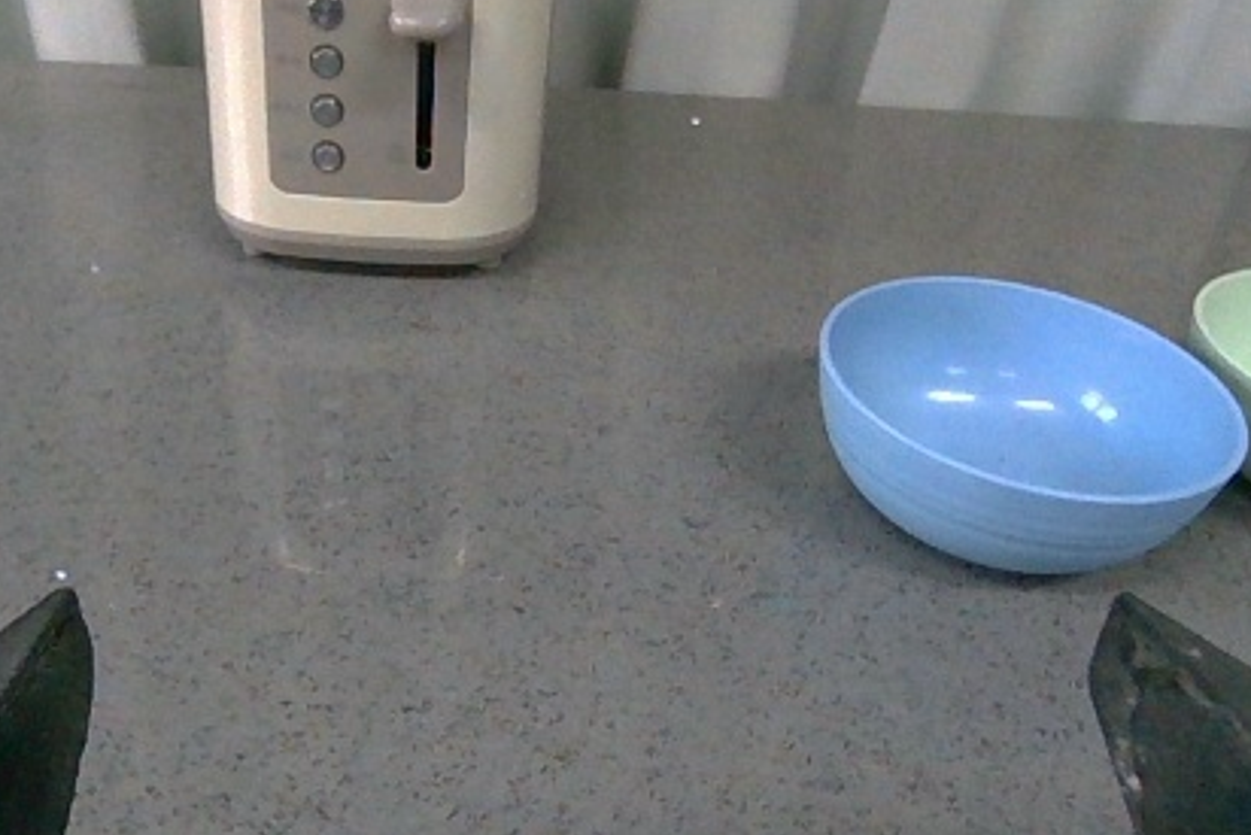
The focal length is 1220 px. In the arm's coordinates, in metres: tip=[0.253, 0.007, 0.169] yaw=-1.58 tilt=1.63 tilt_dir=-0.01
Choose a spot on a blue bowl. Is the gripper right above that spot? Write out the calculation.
Blue bowl: at (1027, 417)
Where the gripper would land: below the picture
Gap right in the picture ≈ 0.208 m
Gap up in the picture ≈ 0.319 m
Picture right, in the arm's axes = (cos(yaw), sin(yaw)) = (cos(-1.58), sin(-1.58)) = (-0.009, -1.000)
Picture up, in the arm's axes = (-sin(yaw), cos(yaw)) = (1.000, -0.009)
Move = gap right × picture right + gap up × picture up = 0.208 × (-0.009, -1.000) + 0.319 × (1.000, -0.009) = (0.317, -0.211) m
Goal = tip + move = (0.253, 0.007) + (0.317, -0.211) = (0.570, -0.204) m
Length of the move = √(0.317² + (-0.211)²) = 0.381 m
Lined up (within 0.02 m)? 0.381 ≥ 0.02, so no
